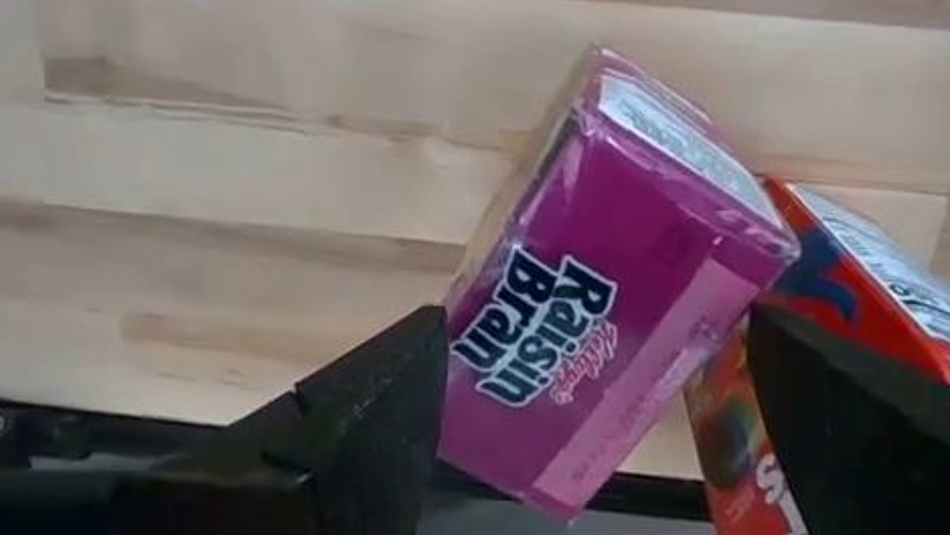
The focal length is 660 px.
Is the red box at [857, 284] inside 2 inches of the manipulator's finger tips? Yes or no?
no
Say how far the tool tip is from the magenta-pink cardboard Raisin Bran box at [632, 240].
I'd put it at 0.6 inches.
